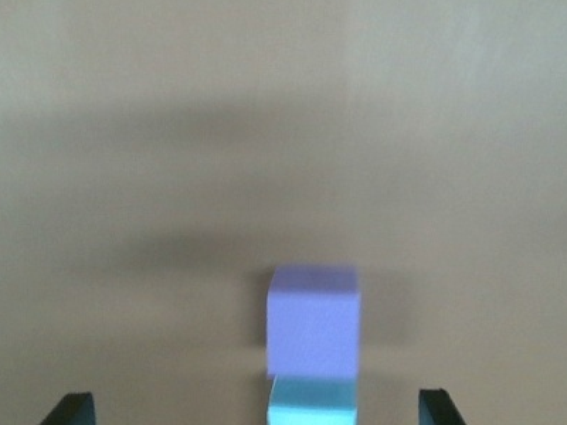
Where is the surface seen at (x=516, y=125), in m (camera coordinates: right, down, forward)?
(0.163, -0.061, 0.377)

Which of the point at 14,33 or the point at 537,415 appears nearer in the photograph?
the point at 14,33

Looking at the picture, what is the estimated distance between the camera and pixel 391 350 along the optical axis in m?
0.428

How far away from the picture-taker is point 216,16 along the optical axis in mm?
382

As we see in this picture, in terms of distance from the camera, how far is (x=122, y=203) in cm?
42.3

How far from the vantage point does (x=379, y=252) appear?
0.410m

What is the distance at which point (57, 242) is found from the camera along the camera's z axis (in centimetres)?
43.7

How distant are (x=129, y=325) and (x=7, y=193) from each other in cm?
14.1

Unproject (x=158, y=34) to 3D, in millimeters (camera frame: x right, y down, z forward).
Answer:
(-89, -127, 390)

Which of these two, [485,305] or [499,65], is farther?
[485,305]

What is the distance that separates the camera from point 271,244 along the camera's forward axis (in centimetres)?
41.8

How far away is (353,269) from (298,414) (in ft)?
0.365

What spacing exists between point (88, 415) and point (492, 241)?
0.327 metres

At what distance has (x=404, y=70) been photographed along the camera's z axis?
37.7 cm

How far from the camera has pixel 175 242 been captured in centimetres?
42.6

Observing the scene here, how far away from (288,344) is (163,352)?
5.06 inches

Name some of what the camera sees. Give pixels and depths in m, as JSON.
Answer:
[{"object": "purple block", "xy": [313, 319], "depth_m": 0.368}]

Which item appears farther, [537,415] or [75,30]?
[537,415]
